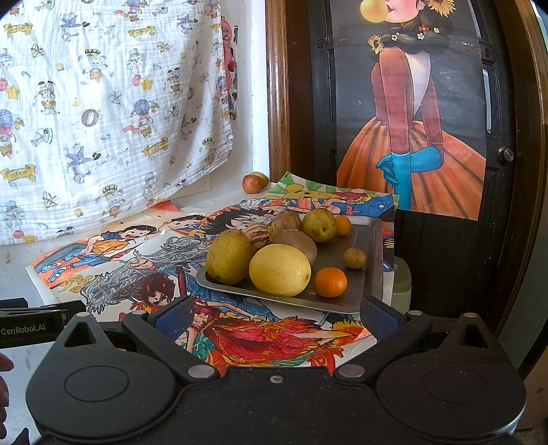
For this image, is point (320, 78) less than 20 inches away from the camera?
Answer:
no
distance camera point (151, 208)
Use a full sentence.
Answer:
The range from the camera to point (151, 208) is 21.4 inches.
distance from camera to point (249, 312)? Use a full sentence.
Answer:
From the viewpoint of this photo, point (249, 312) is 9.3 inches away.
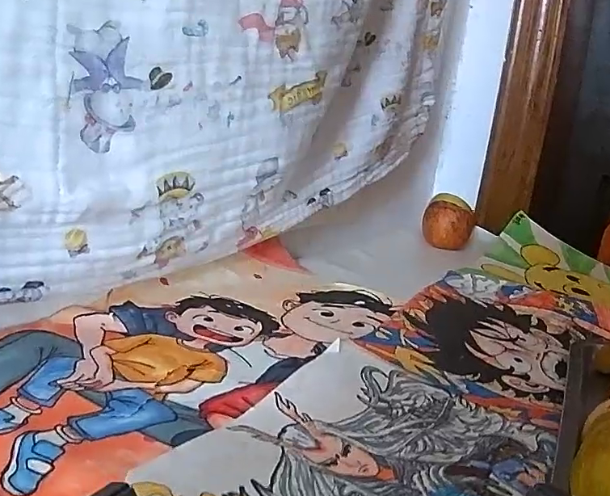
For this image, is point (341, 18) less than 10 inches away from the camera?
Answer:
no
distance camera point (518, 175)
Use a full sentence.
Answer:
The range from the camera to point (518, 175) is 30.9 inches.
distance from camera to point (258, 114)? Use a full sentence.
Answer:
From the viewpoint of this photo, point (258, 114) is 16.9 inches away.
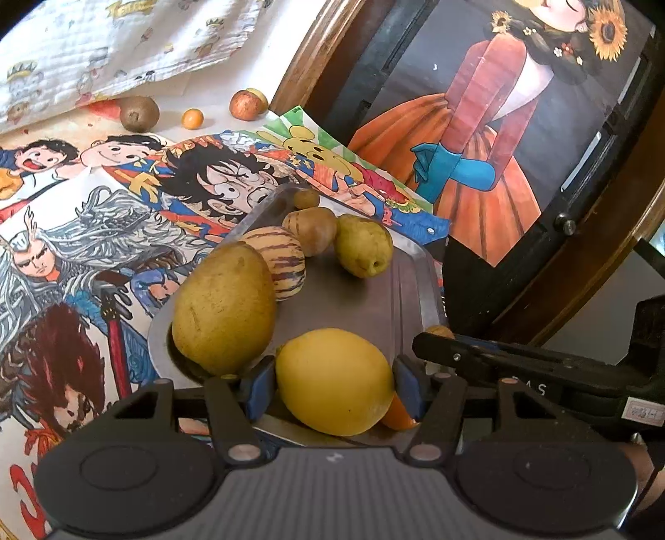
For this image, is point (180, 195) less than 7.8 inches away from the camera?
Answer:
no
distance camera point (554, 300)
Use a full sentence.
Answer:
The range from the camera to point (554, 300) is 28.4 inches.
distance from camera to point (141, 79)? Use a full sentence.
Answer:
From the viewpoint of this photo, point (141, 79) is 10.9 inches away.
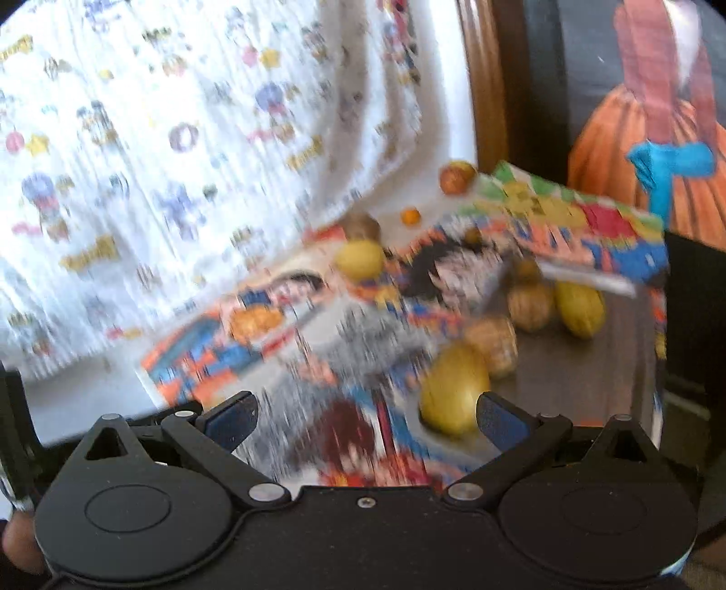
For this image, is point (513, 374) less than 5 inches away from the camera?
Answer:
no
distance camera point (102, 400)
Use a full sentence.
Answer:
The range from the camera to point (102, 400) is 13.7 inches.
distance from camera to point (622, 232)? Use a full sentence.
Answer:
From the viewpoint of this photo, point (622, 232) is 17.6 inches away.
